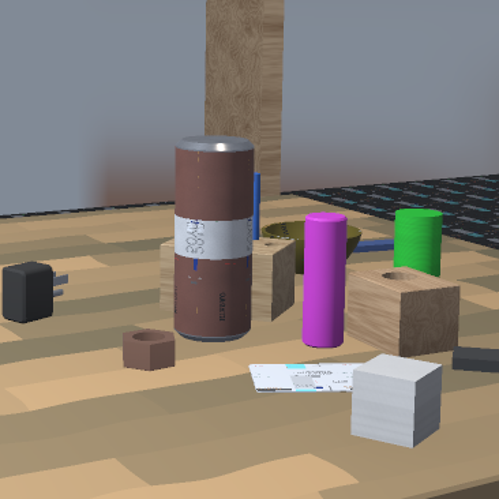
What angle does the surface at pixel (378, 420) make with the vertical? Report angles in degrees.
0°
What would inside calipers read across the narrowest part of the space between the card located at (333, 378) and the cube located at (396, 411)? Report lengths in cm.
4.2 centimetres
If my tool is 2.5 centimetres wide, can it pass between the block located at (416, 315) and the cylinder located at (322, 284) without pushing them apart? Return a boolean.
false
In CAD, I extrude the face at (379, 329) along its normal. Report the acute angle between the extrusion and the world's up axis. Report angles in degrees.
90°
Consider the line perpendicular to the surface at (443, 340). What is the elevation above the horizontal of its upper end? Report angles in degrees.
0°
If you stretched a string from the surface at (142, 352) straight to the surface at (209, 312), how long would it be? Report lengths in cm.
7.3 centimetres
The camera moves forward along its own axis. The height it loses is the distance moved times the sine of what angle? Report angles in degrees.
12°
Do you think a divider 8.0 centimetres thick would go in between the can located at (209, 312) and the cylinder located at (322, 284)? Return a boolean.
false
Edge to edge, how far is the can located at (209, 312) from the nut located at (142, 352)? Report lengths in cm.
3.7 centimetres
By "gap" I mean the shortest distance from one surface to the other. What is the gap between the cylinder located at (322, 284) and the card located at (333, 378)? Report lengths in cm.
3.4 centimetres
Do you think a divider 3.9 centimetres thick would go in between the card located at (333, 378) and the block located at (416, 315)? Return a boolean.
false
